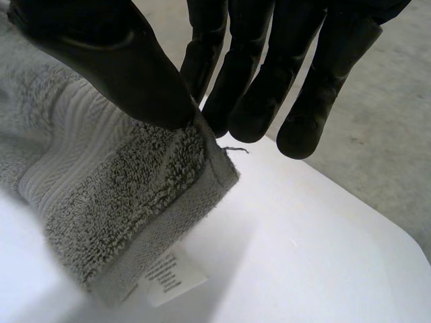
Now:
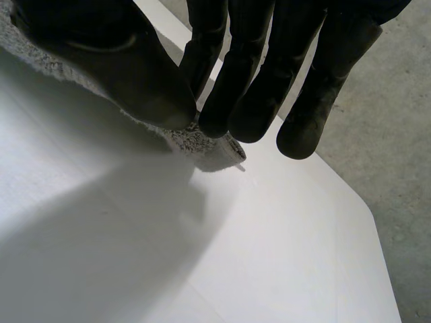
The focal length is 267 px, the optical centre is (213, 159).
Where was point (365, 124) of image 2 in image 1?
[388, 153]
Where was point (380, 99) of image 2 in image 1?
[398, 127]
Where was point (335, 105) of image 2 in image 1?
[353, 138]
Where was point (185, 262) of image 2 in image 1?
out of view
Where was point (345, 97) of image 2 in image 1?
[362, 129]
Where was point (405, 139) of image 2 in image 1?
out of view
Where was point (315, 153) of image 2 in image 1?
[343, 189]
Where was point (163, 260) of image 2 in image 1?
out of view
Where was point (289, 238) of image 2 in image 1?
[342, 300]
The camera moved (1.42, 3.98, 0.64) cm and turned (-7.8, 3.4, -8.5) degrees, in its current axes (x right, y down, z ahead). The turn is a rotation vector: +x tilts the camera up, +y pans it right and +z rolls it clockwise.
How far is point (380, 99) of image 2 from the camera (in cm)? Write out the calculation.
In image 1: (398, 127)
Lens distortion: small
Without the rotation = (398, 127) rotated by (7.8, -3.4, 8.5) degrees = (384, 118)
Shift in y = 118 - 99 = 19 px
Pixels from centre = 118 - 159 = -41 px
Depth = (focal length * move down - pixels from centre * move ahead) / shift = (267 * 3.98 - (-41) * 0.64) / 19 = (1062.66 - (-26.24)) / 19 = 1088.9 / 19 = 57.3 cm
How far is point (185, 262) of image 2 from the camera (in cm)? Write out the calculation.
In image 1: out of view, so can't triangulate
Estimated depth ≈ 19.7 cm
